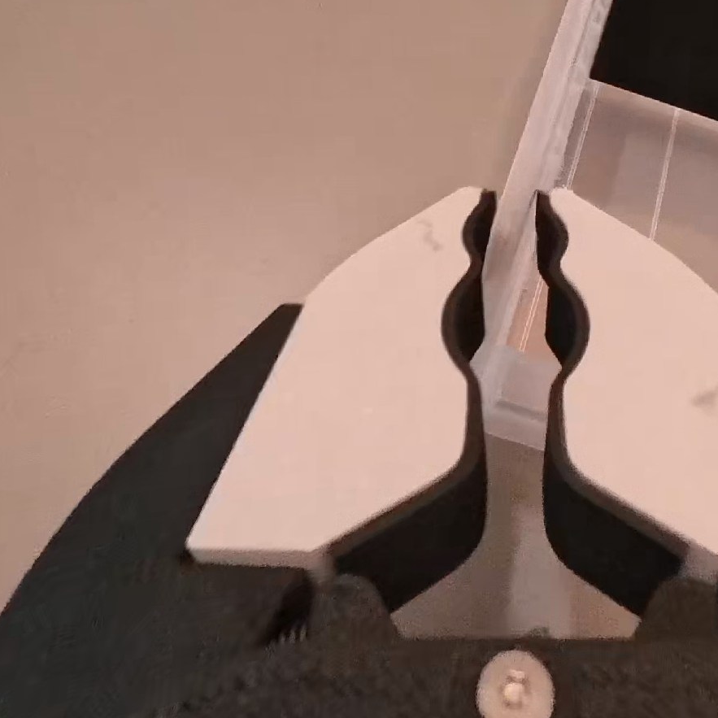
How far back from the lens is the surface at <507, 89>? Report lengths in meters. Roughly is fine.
0.24
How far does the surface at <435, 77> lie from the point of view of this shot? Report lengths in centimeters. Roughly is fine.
24
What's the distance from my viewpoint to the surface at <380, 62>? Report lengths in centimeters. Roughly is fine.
24
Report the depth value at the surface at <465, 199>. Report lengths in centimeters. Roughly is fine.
12
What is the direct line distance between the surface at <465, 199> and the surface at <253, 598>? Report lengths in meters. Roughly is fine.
0.07
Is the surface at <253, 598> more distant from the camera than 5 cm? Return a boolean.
true
